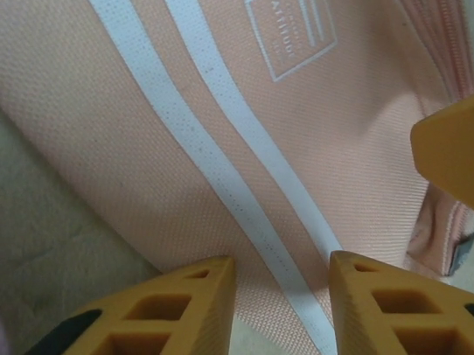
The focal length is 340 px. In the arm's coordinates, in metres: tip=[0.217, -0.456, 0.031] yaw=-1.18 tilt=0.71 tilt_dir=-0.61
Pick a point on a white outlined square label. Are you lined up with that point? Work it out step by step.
White outlined square label: at (290, 23)
Where the gripper would land if it went straight down: (264, 260)
Offset right in the picture ≈ 0.008 m
Offset up in the picture ≈ 0.068 m
Picture right, in the arm's axes = (cos(yaw), sin(yaw)) = (cos(-1.18), sin(-1.18)) = (0.381, -0.925)
Picture up, in the arm's axes = (-sin(yaw), cos(yaw)) = (0.925, 0.381)
Move = offset right × picture right + offset up × picture up = 0.008 × (0.381, -0.925) + 0.068 × (0.925, 0.381) = (0.066, 0.019) m
New position = tip + move = (0.217, -0.456) + (0.066, 0.019) = (0.283, -0.437) m
Length of the move = √(0.066² + 0.019²) = 0.069 m
Lined up (within 0.02 m)? 0.069 ≥ 0.02, so no
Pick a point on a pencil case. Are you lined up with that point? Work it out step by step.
Pencil case: at (156, 92)
Where the gripper would land if it went straight down: (264, 260)
Offset right in the picture ≈ -0.029 m
Offset up in the picture ≈ 0.048 m
Picture right, in the arm's axes = (cos(yaw), sin(yaw)) = (cos(-1.18), sin(-1.18)) = (0.381, -0.925)
Picture up, in the arm's axes = (-sin(yaw), cos(yaw)) = (0.925, 0.381)
Move = offset right × picture right + offset up × picture up = -0.029 × (0.381, -0.925) + 0.048 × (0.925, 0.381) = (0.033, 0.045) m
New position = tip + move = (0.217, -0.456) + (0.033, 0.045) = (0.250, -0.411) m
Length of the move = √(0.033² + 0.045²) = 0.056 m
Lined up (within 0.02 m)? 0.056 ≥ 0.02, so no
